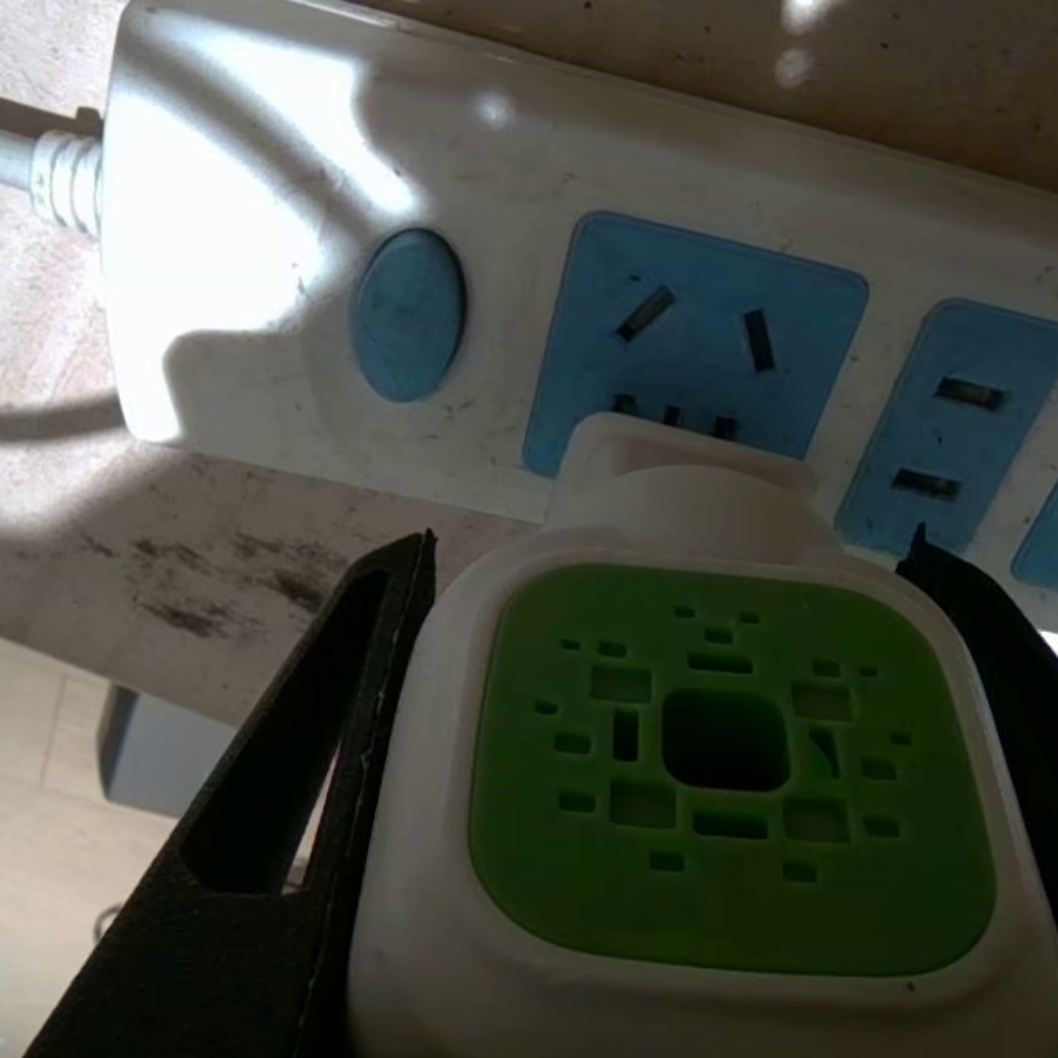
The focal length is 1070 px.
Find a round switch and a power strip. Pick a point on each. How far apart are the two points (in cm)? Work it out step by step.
Round switch: pixel (405, 315), depth: about 12.7 cm
Power strip: pixel (504, 184), depth: about 11.9 cm
Difference across the image: about 1.8 cm
Depth difference = 12.7 - 11.9 = 0.8 cm
Straight-line distance = sqrt(difference across the image^2 + depth difference^2) = sqrt(1.8^2 + 0.8^2) = 2.0 cm
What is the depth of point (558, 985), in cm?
7.3
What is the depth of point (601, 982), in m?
0.07
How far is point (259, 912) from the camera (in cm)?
8.3
